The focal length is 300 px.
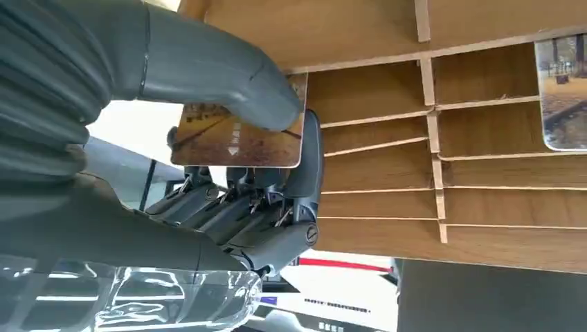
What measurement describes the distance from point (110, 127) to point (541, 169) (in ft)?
1.52

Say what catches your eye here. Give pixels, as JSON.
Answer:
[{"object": "card", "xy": [239, 139]}]

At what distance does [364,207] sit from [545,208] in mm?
94

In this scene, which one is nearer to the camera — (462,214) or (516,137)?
(516,137)

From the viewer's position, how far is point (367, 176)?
18.1 centimetres

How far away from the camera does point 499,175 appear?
0.466 ft

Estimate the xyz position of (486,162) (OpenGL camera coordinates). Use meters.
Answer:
(0.094, 0.003, -0.145)

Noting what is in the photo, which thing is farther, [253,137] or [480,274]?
[480,274]

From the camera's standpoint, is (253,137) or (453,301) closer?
(253,137)

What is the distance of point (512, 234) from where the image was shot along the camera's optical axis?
0.558 ft

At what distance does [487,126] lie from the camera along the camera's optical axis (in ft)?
0.44

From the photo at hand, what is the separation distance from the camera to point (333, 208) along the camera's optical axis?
0.21 metres

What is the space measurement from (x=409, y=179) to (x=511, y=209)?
0.05 meters

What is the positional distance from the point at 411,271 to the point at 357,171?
11.2cm

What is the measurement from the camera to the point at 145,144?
45.9cm

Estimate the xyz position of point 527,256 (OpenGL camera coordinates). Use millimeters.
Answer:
(129, -49, -164)

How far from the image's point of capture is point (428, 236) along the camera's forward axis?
0.19 meters

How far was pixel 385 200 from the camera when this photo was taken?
0.632 feet
